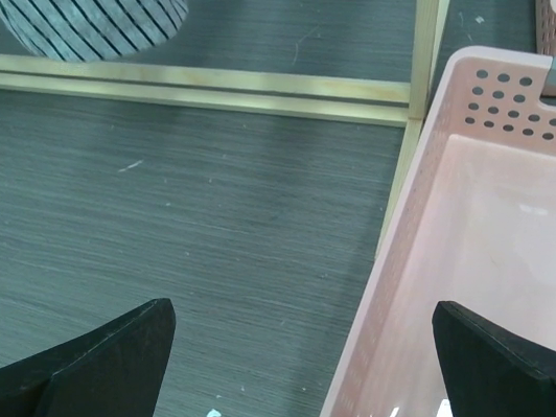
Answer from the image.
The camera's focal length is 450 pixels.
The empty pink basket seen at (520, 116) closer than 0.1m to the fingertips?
no
